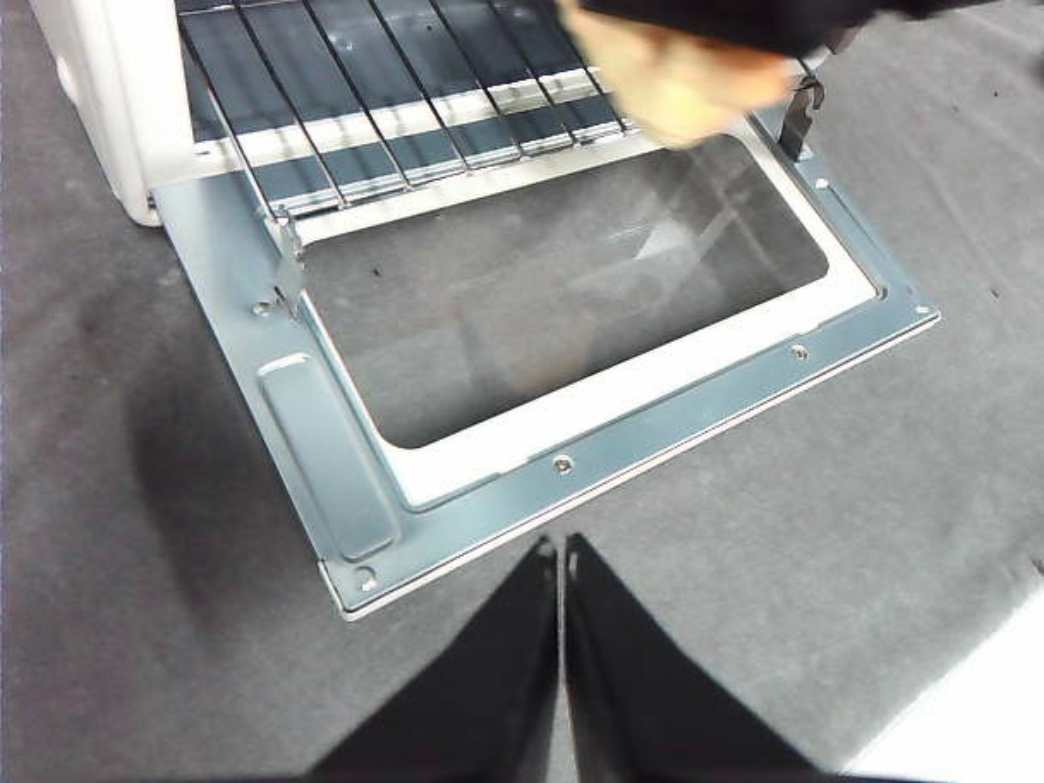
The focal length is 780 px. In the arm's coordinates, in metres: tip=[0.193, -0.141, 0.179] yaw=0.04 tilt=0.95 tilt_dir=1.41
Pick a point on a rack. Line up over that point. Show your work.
Rack: at (359, 60)
Going straight down, the gripper lands at: (438, 698)
Error right in the image ≈ -0.062 m
Error up in the image ≈ 0.256 m
Image right, in the arm's axes = (cos(yaw), sin(yaw)) = (cos(0.04), sin(0.04)) = (0.999, 0.040)
Image up, in the arm's axes = (-sin(yaw), cos(yaw)) = (-0.040, 0.999)
Move = error right × image right + error up × image up = -0.062 × (0.999, 0.040) + 0.256 × (-0.040, 0.999) = (-0.072, 0.253) m
Goal = tip + move = (0.193, -0.141) + (-0.072, 0.253) = (0.121, 0.112) m
Length of the move = √((-0.072)² + 0.253²) = 0.263 m
Lined up to begin with (within 0.02 m)? 0.263 ≥ 0.02, so no
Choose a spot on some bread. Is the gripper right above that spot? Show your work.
Bread: at (687, 78)
Going straight down, the gripper lands at: (438, 698)
Error right in the image ≈ 0.045 m
Error up in the image ≈ 0.158 m
Image right, in the arm's axes = (cos(yaw), sin(yaw)) = (cos(0.04), sin(0.04)) = (0.999, 0.040)
Image up, in the arm's axes = (-sin(yaw), cos(yaw)) = (-0.040, 0.999)
Move = error right × image right + error up × image up = 0.045 × (0.999, 0.040) + 0.158 × (-0.040, 0.999) = (0.039, 0.160) m
Goal = tip + move = (0.193, -0.141) + (0.039, 0.160) = (0.232, 0.019) m
Length of the move = √(0.039² + 0.160²) = 0.165 m
Lined up (within 0.02 m)? 0.165 ≥ 0.02, so no
